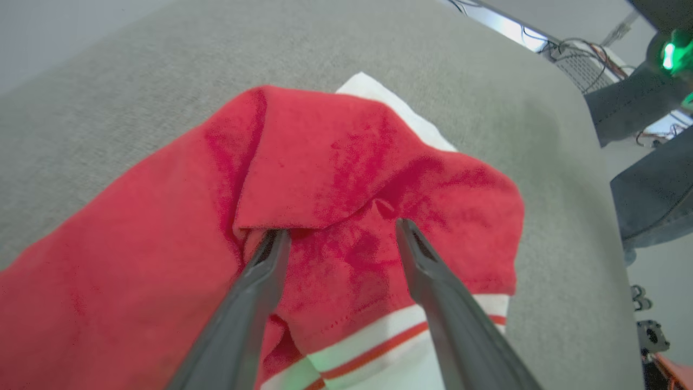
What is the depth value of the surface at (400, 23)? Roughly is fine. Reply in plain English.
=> Maybe 291 mm.
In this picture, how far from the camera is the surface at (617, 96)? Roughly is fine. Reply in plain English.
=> It's 912 mm away.
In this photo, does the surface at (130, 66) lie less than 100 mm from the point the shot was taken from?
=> nope
